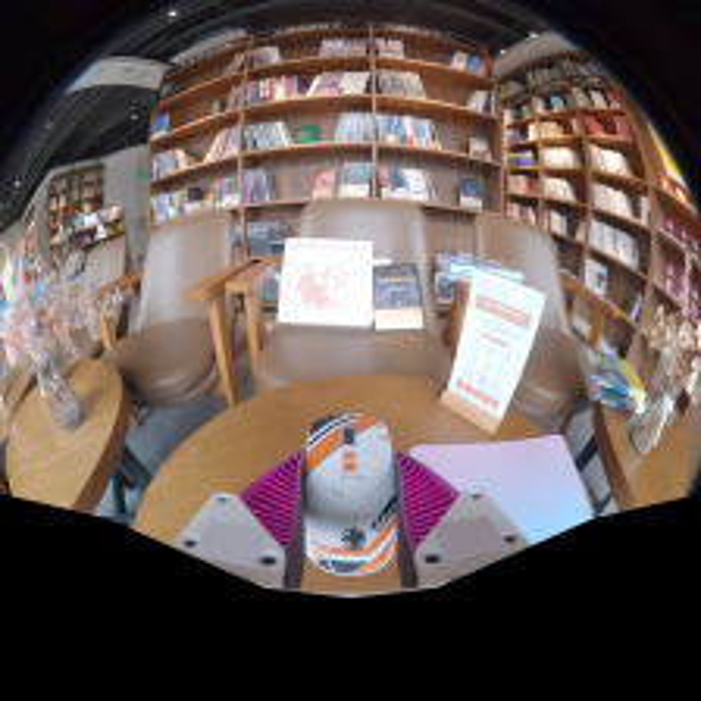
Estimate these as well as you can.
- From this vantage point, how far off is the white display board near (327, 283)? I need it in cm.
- 83.8 cm
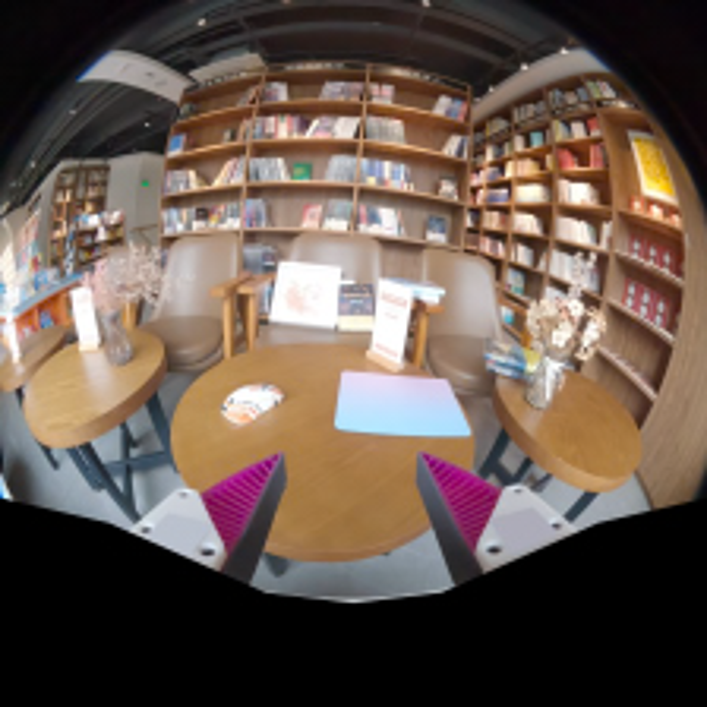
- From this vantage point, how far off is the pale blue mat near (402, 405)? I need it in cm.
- 55.3 cm
